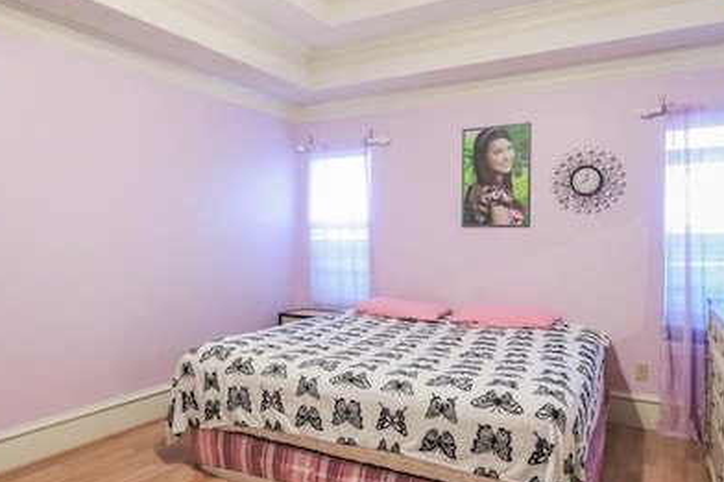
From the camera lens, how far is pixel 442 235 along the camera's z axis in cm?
424

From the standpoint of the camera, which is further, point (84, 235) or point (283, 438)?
point (84, 235)

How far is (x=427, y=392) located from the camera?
7.50 ft

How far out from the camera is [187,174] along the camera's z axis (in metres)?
3.79

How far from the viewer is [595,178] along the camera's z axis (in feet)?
12.2

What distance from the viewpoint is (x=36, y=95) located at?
285 cm

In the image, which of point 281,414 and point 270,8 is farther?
point 270,8

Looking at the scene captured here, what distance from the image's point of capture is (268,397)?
2.56 meters

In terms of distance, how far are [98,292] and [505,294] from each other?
276 cm

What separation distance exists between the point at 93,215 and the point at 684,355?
144 inches

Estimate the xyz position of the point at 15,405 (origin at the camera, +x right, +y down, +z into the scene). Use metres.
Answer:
(-1.82, 0.86, 2.74)

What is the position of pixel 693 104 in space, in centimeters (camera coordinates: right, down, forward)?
(202, -83, 348)

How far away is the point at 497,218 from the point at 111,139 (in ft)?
8.77

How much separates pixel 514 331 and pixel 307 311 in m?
1.81

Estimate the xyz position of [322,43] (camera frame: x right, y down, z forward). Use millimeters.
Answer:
(-305, -1458, 4053)

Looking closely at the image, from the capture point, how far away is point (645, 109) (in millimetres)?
3616

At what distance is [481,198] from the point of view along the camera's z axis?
161 inches

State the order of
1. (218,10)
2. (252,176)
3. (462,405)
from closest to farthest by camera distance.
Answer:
1. (462,405)
2. (218,10)
3. (252,176)

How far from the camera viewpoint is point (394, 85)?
422 centimetres

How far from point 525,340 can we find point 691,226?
127 cm

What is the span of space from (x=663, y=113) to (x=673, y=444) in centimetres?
201

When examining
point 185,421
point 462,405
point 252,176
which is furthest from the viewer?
point 252,176
